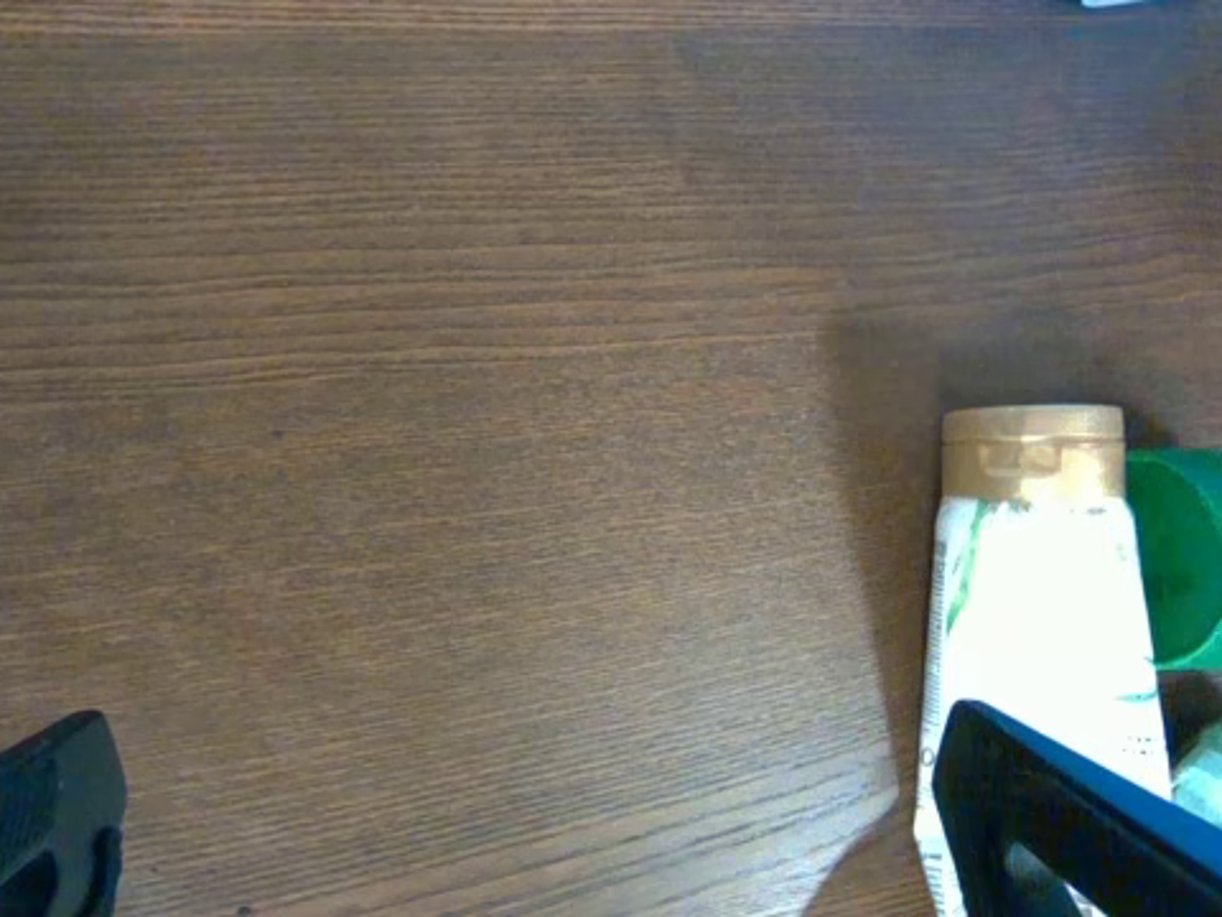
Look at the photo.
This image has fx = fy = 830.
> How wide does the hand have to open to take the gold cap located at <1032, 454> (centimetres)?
~2.8 cm
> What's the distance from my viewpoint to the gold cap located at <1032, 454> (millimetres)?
~235 mm
